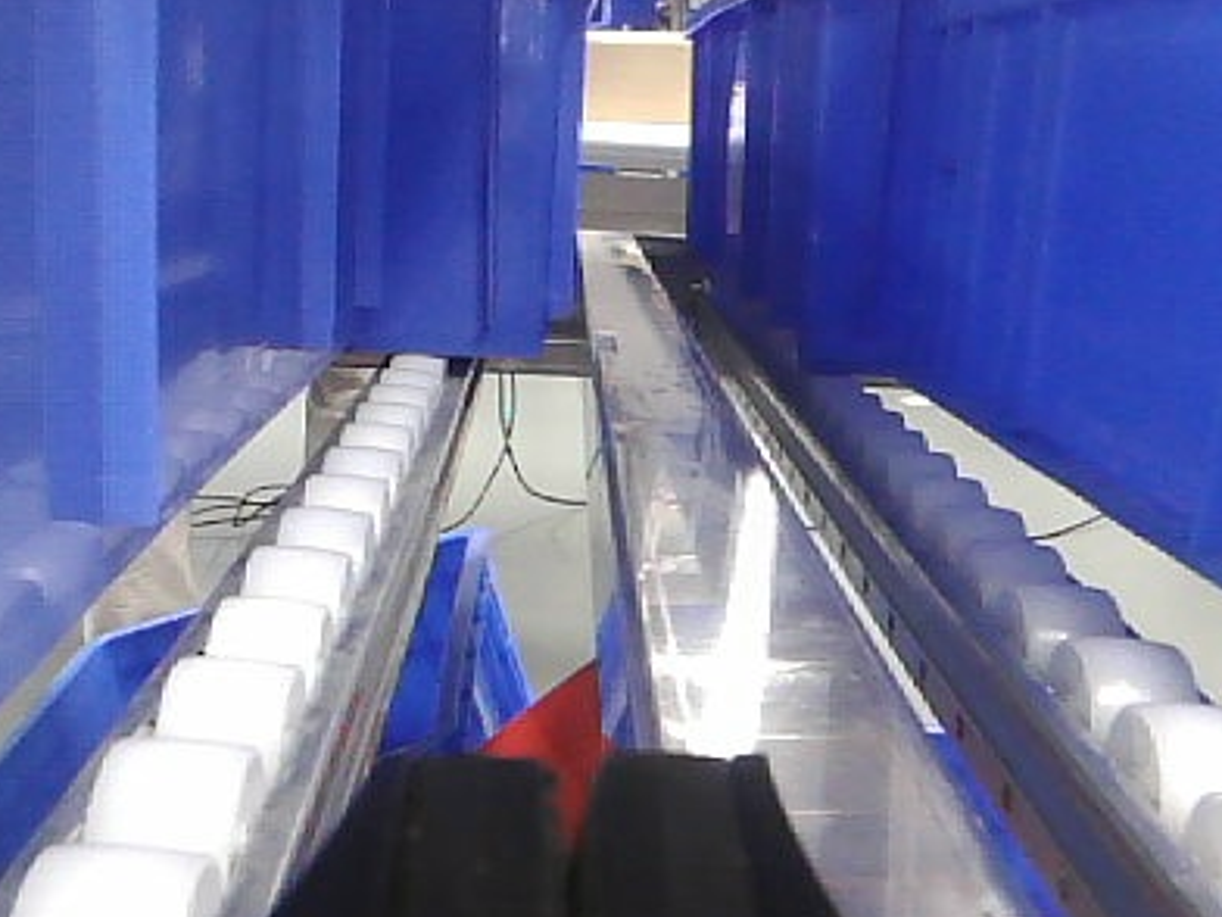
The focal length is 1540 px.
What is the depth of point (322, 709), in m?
0.31
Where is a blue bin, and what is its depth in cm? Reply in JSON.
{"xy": [469, 251], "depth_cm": 65.4}
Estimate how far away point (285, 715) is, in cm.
29.7
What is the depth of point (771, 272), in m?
0.66
